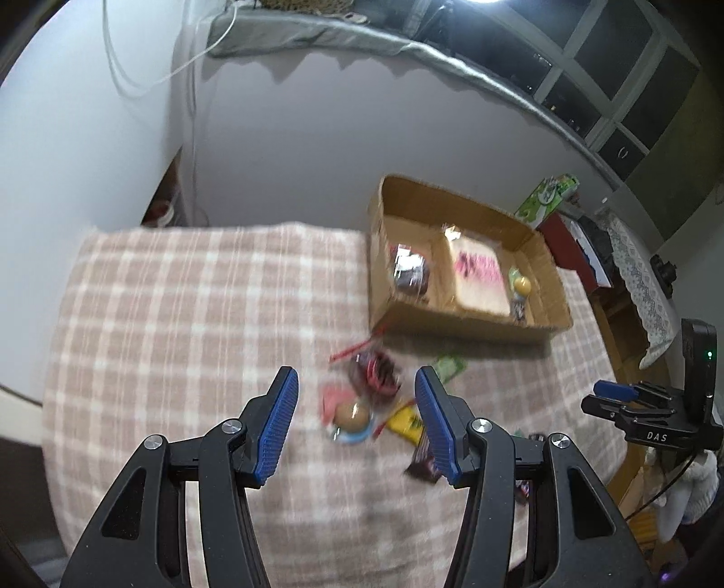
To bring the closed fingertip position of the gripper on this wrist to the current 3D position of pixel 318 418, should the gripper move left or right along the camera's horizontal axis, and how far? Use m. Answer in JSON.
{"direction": "left", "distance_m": 0.031}

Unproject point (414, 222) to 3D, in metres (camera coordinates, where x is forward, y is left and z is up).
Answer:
(0.349, -0.075, 0.102)

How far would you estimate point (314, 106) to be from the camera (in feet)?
1.683

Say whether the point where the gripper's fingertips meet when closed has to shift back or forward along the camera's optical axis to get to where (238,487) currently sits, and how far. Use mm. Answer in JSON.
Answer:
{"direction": "back", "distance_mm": 74}

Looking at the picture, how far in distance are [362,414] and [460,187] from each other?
804 millimetres

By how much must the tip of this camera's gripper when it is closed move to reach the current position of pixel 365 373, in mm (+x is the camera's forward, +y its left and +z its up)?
(82, -7, -22)

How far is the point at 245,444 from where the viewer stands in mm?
70

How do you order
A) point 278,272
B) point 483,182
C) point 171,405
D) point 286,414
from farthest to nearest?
point 483,182 > point 278,272 > point 171,405 > point 286,414

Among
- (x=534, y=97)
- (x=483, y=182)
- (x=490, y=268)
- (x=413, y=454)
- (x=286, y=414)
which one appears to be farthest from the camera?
(x=534, y=97)

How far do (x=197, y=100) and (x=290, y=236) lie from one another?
493 mm

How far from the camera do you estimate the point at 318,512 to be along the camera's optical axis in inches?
6.58

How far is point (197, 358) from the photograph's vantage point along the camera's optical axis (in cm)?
20.1

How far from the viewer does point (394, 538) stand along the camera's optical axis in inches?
6.56

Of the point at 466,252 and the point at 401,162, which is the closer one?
the point at 466,252

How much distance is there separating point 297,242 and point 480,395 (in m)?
0.252

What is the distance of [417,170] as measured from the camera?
28.24 inches

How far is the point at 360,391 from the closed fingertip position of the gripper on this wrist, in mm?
108

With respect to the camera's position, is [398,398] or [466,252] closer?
[398,398]

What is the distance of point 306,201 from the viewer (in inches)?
30.32

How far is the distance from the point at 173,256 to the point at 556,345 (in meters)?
0.507

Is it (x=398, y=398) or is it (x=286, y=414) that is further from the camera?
(x=398, y=398)

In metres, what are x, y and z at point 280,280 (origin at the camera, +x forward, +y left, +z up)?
(0.259, 0.073, 0.019)

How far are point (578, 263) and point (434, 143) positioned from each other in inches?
22.96

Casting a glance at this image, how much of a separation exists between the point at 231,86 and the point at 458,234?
558 mm

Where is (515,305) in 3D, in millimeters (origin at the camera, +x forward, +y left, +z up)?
(316, -203, -6)

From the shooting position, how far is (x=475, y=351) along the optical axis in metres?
0.287

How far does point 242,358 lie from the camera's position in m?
0.214
